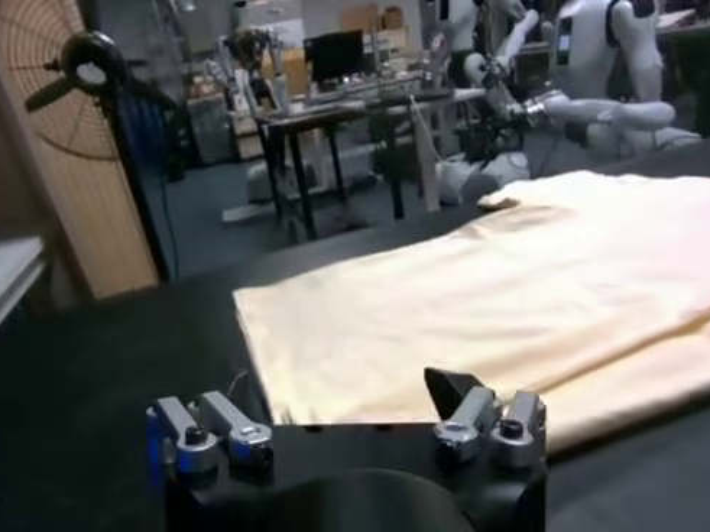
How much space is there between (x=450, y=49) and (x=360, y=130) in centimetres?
169.8

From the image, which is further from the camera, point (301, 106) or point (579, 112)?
point (301, 106)

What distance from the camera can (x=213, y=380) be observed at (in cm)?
35.8

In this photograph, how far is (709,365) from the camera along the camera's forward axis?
0.975 ft

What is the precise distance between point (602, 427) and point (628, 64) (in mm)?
1793

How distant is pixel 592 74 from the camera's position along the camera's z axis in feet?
5.902

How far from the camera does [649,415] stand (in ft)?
0.887

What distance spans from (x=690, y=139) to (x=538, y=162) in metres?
1.005

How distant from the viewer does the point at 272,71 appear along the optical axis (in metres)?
3.979

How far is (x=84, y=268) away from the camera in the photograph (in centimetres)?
91.8

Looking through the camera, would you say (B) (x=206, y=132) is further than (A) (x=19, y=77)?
Yes

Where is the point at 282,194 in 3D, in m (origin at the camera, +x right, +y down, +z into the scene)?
(-0.558, -0.544, 3.597)

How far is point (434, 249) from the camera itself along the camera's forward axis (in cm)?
50.5

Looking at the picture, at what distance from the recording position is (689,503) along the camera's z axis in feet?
0.725

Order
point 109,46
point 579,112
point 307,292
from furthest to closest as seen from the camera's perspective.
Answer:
point 579,112
point 109,46
point 307,292

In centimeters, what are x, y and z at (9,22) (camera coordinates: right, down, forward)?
(-90.4, -63.7, 116.9)

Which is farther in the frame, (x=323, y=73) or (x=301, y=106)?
(x=323, y=73)

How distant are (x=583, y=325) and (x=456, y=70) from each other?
9.033 feet

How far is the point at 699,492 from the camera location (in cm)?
22.6

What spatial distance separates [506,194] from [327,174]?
11.102 ft

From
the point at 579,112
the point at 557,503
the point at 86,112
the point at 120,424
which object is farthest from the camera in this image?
the point at 579,112

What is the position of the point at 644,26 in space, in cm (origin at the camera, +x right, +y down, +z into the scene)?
(92.3, -76.5, 158.3)

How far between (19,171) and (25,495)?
1245mm
